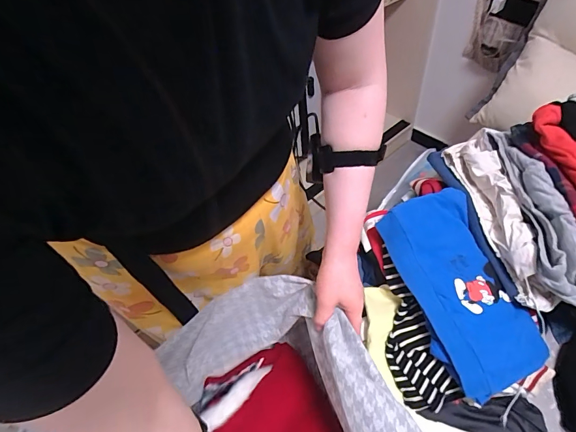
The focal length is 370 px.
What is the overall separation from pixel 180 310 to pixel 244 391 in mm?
171

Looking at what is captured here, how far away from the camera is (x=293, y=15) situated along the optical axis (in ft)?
0.97

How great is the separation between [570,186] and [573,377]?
38.3 cm

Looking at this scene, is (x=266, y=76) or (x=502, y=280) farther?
(x=502, y=280)

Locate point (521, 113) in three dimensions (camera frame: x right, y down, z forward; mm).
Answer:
(757, -334, 1124)

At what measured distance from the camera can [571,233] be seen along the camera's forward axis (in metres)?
0.60

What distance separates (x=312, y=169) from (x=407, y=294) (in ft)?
1.06

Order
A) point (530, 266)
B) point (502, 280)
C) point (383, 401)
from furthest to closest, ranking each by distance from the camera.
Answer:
point (502, 280)
point (530, 266)
point (383, 401)

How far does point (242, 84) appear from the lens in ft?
0.94

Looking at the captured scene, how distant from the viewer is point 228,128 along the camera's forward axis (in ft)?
0.99

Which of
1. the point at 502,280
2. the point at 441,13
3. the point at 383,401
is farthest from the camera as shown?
the point at 441,13

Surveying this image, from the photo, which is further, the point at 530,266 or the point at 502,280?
the point at 502,280

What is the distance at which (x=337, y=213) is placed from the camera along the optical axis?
47.2 centimetres

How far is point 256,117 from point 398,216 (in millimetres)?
440

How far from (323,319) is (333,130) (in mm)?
250

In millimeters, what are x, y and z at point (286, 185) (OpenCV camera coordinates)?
(-2, -45, 552)

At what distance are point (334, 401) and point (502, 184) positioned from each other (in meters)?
0.50

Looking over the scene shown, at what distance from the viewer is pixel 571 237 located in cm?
59.5

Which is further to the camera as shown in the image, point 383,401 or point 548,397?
point 548,397

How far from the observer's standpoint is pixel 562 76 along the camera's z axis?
3.453 ft

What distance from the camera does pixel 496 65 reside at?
147.7 centimetres

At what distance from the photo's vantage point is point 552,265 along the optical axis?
1.857ft

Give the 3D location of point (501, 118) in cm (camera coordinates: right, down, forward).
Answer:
(71.8, -32.9, 117.3)
